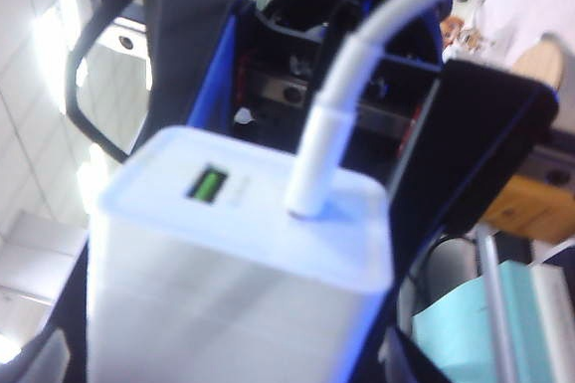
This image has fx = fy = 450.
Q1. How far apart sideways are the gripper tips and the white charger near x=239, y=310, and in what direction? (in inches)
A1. For the white charger near x=239, y=310: 0.2 inches right.

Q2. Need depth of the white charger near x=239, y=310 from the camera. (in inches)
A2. Close to 2.5 inches.

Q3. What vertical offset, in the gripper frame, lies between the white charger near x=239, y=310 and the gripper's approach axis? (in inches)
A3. Moving 1.1 inches up aligns it.

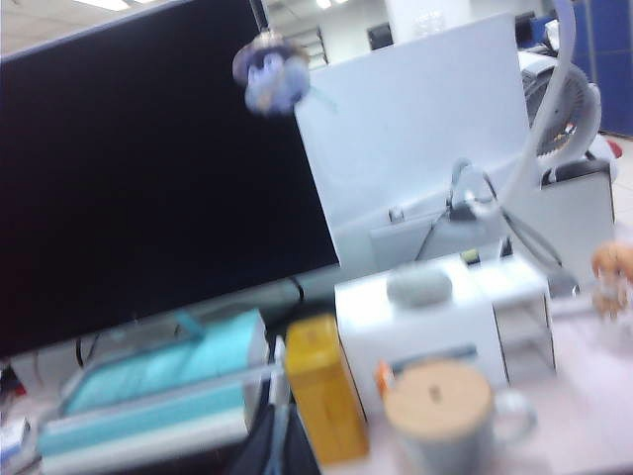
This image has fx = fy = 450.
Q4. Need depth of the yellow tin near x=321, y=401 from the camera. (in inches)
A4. Close to 18.4 inches.

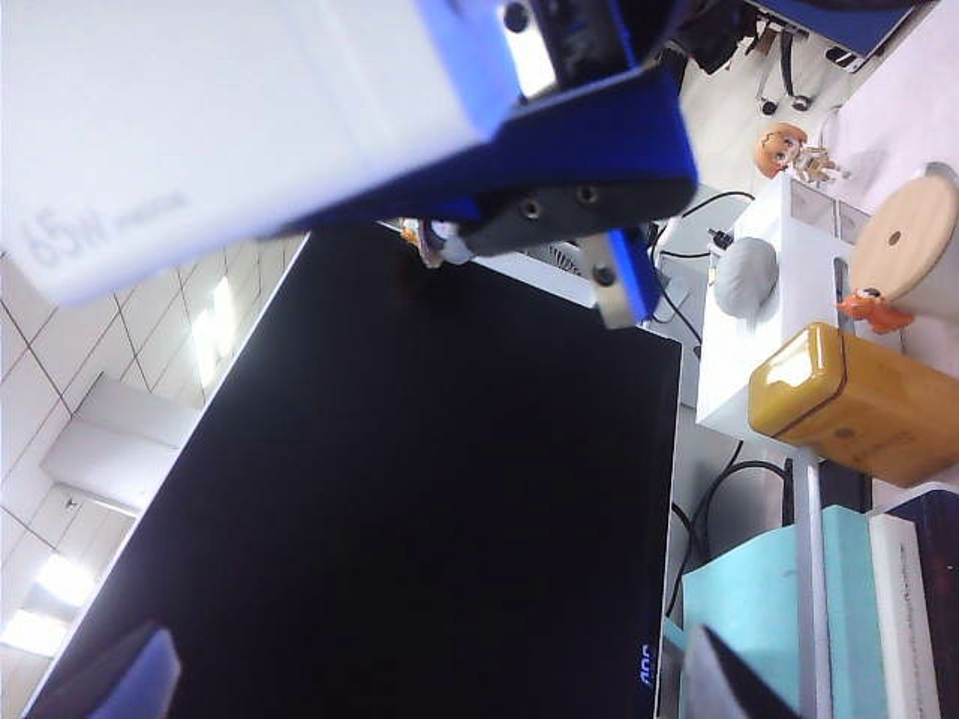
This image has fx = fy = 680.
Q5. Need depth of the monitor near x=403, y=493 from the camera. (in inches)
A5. Close to 16.7 inches.

